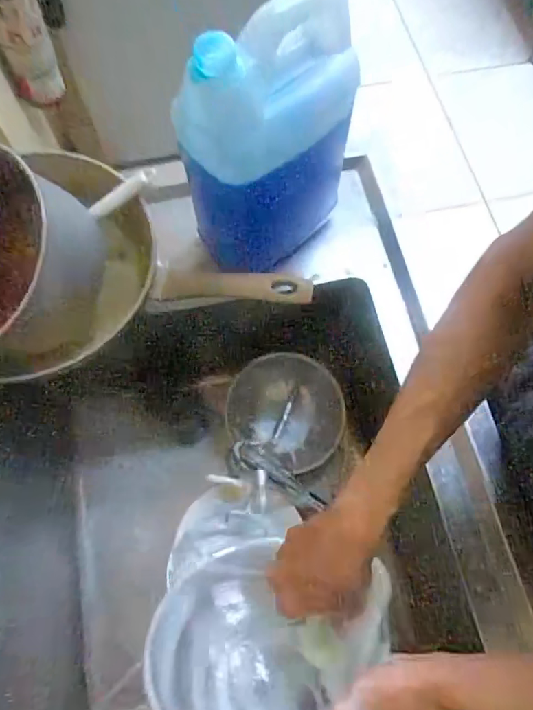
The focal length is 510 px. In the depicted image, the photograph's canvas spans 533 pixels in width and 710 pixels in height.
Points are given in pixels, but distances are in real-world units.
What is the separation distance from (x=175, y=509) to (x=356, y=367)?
41.1cm

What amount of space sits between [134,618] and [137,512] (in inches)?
6.16

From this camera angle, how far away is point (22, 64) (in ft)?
4.001

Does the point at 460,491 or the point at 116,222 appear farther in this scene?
the point at 116,222

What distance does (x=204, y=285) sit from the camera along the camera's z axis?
587 mm

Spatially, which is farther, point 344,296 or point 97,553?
point 97,553

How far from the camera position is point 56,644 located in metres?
0.781

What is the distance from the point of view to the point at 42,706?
2.412 ft

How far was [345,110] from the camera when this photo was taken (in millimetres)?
512

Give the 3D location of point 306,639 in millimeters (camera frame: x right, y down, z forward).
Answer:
(37, 255, 481)

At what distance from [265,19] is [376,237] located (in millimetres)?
424

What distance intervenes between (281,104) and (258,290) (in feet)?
0.634

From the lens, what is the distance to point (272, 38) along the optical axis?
42.8cm

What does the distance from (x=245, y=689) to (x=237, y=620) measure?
0.058m

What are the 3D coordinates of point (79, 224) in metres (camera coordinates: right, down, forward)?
(-0.234, -0.167, 0.637)

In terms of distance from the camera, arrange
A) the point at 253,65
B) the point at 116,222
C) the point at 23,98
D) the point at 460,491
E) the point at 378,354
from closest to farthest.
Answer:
the point at 253,65 < the point at 460,491 < the point at 116,222 < the point at 378,354 < the point at 23,98

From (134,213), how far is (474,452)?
0.491 meters

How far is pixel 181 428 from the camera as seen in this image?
35.45 inches

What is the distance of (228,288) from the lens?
57.0cm

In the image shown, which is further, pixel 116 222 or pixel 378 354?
pixel 378 354

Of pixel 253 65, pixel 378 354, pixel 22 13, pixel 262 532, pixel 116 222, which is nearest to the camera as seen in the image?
pixel 253 65

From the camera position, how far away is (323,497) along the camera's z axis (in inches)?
34.07

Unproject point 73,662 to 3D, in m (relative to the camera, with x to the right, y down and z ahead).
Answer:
(-0.278, 0.440, 0.779)
